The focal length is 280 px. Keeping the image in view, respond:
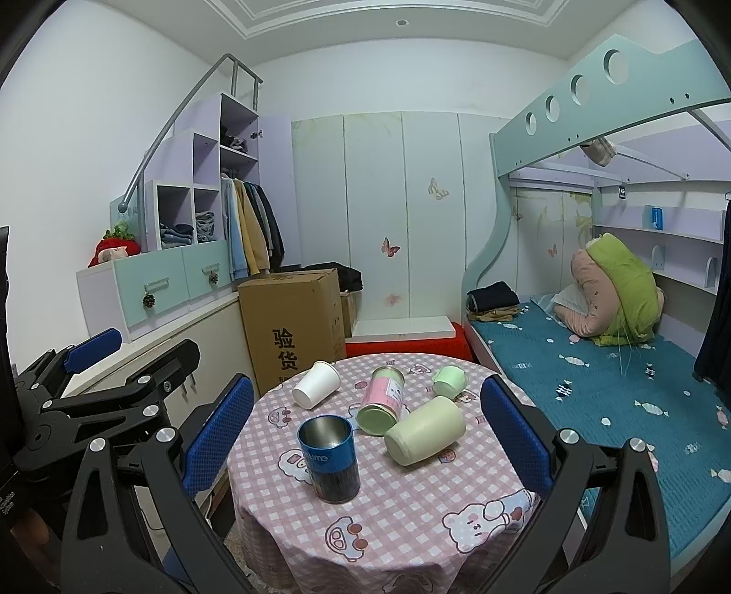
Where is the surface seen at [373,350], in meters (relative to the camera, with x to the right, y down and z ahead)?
(0.050, 0.305, 1.619)

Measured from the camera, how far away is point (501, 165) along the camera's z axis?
151.4 centimetres

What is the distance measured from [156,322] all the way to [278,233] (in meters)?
1.052

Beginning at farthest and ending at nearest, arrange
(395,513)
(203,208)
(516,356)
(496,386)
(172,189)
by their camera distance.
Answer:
(203,208) → (516,356) → (172,189) → (395,513) → (496,386)

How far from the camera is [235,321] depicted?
1.270 m

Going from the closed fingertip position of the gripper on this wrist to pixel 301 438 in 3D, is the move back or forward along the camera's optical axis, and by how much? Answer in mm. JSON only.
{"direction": "forward", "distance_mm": 163}

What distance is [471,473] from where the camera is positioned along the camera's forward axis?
1.051 ft

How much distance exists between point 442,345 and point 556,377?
72.5 cm

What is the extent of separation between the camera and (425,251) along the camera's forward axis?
1840mm

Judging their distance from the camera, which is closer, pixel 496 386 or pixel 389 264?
pixel 496 386

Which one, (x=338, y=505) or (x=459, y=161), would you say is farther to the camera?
(x=459, y=161)

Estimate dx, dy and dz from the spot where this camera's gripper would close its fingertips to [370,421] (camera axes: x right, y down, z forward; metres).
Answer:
(0.008, 0.165, 0.297)

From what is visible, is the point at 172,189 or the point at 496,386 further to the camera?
the point at 172,189

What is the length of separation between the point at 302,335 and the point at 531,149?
1.456 m

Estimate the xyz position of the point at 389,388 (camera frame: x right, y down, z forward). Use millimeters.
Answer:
(44, 156, 467)

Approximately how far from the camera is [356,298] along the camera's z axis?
1.942m

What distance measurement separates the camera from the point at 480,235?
177.2cm

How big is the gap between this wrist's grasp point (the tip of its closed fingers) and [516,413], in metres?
0.070

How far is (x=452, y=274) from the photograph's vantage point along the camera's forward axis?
185.9cm

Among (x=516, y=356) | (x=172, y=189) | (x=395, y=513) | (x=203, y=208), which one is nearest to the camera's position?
(x=395, y=513)

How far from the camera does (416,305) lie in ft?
6.350

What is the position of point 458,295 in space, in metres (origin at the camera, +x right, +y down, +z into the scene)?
(0.651, -0.012, 1.892)

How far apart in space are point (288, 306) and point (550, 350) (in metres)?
1.279

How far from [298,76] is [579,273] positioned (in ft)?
7.713

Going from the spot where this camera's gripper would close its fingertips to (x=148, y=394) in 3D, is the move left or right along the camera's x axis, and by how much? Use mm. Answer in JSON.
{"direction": "left", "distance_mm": 95}

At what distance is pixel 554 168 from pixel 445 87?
0.967m

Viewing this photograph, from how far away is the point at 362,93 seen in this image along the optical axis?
1.614 metres
